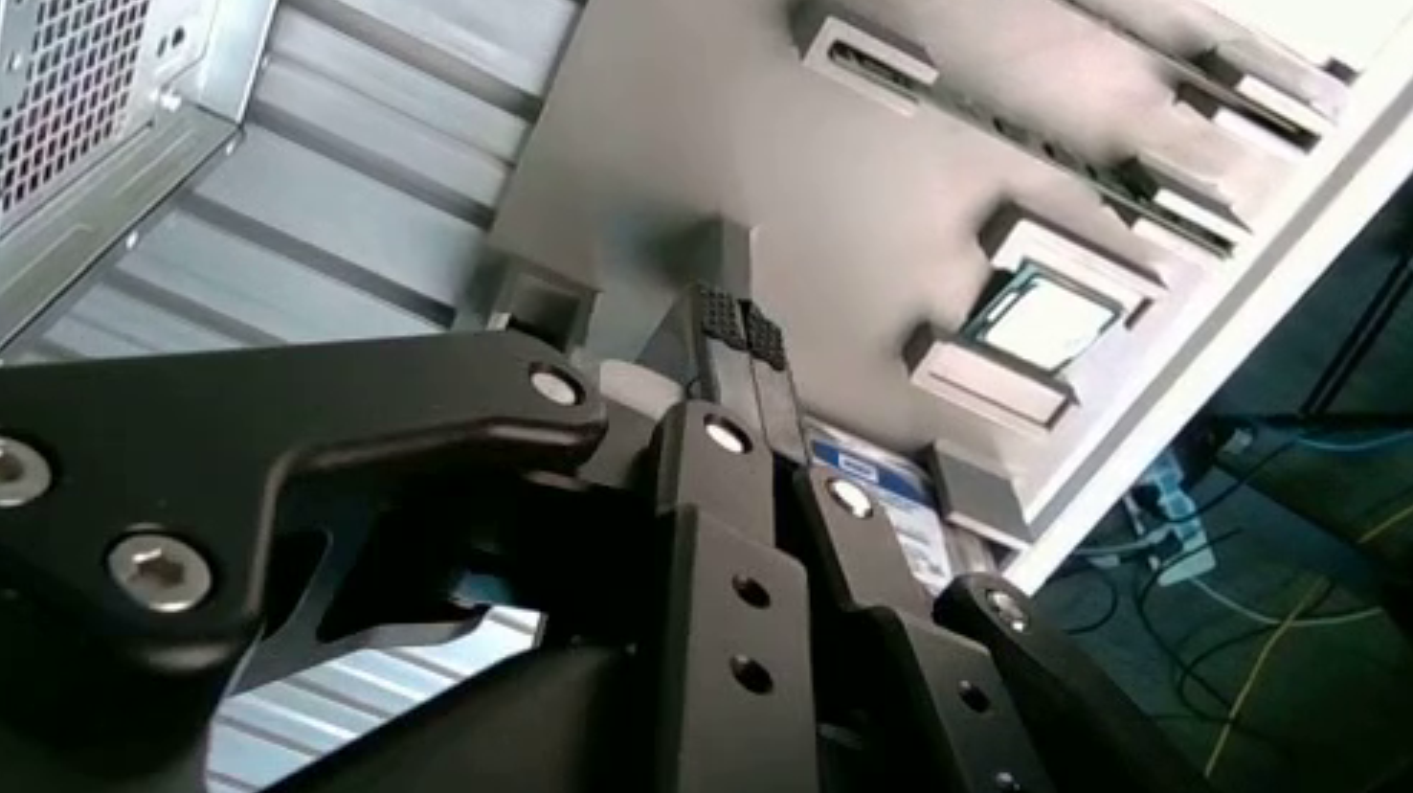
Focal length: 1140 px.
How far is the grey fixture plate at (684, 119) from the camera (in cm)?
36.9
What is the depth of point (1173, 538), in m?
1.420
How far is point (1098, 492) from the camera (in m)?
0.423
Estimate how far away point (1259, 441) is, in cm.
131.1
